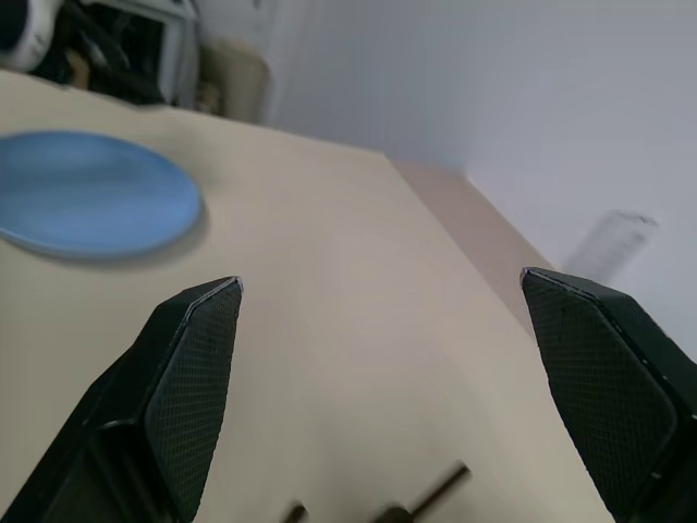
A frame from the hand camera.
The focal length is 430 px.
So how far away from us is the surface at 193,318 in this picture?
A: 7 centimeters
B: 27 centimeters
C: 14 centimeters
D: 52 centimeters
A: 7 centimeters
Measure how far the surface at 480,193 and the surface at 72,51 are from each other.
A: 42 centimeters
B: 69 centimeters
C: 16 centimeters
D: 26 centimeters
B: 69 centimeters
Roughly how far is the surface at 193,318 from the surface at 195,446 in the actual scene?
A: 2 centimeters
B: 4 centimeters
A: 2 centimeters
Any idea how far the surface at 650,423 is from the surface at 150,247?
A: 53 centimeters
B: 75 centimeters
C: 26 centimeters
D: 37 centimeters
D: 37 centimeters
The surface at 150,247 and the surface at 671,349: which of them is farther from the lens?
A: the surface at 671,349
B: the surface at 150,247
B: the surface at 150,247
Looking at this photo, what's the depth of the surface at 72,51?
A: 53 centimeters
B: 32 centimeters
B: 32 centimeters
